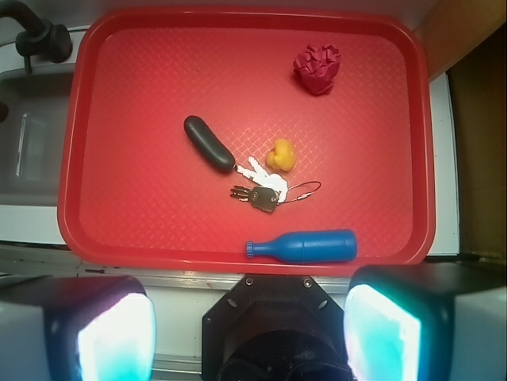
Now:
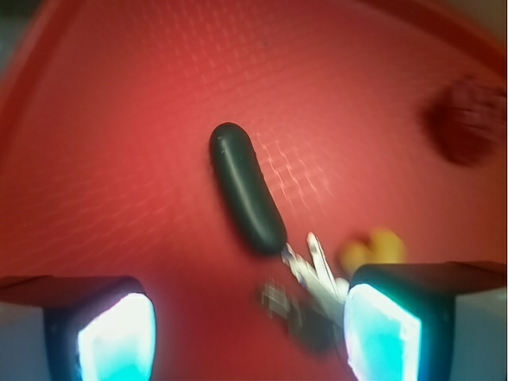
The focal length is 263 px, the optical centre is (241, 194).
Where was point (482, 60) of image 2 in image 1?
[317, 28]
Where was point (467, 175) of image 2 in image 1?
[324, 99]
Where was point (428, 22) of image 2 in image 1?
[274, 23]
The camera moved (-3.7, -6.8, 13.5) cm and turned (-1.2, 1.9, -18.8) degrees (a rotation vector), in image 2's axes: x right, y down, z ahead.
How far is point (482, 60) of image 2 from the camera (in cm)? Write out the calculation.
Same point in image 1: (317, 28)
Lens distortion: too large to triangulate
Estimated depth ≈ 17.1 cm
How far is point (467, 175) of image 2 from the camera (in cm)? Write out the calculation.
Same point in image 1: (324, 99)
Lens distortion: too large to triangulate
Estimated depth ≈ 16.7 cm
